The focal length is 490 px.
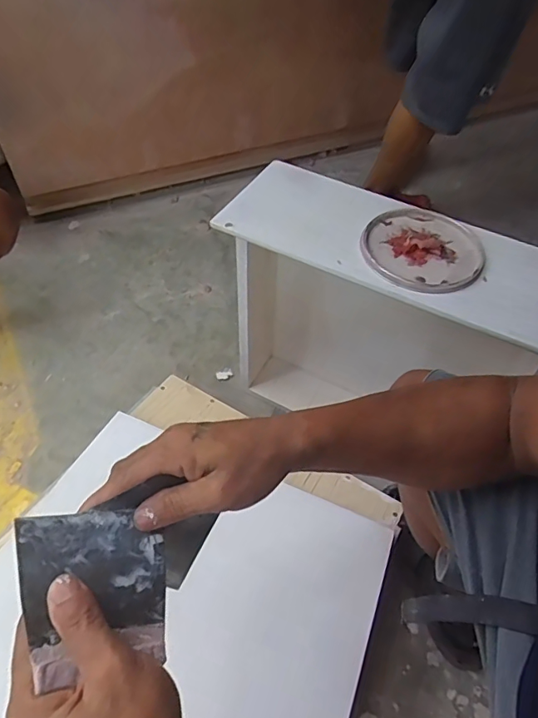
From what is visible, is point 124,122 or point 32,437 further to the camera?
point 124,122

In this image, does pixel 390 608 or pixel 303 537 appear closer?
pixel 303 537

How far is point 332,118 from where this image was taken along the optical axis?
145.4cm

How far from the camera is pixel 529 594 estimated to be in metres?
0.443

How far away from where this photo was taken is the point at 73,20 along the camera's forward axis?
1.017 metres

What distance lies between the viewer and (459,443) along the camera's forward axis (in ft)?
1.306

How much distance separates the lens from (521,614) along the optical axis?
44.3 centimetres

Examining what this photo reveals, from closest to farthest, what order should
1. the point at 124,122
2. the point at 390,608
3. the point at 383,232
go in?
the point at 383,232
the point at 390,608
the point at 124,122

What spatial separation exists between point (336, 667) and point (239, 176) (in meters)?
1.290

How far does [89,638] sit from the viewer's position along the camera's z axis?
11.06 inches

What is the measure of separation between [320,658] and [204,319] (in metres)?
0.749

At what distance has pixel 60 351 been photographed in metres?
1.061

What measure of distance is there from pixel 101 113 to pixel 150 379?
70.6cm

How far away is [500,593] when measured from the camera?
45.1 centimetres

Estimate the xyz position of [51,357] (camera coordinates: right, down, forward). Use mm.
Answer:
(-465, -4, 1055)

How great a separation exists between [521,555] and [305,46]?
1212 millimetres

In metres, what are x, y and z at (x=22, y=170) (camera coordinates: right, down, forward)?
(-0.616, -0.472, 1.227)

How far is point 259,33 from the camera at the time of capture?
1102 mm

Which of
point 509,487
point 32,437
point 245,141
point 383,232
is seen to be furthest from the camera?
point 245,141

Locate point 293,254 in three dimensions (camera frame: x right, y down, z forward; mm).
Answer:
(31, -133, 618)

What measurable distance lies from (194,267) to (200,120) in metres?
0.428

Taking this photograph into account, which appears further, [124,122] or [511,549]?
[124,122]

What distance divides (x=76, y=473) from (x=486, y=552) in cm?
59.5
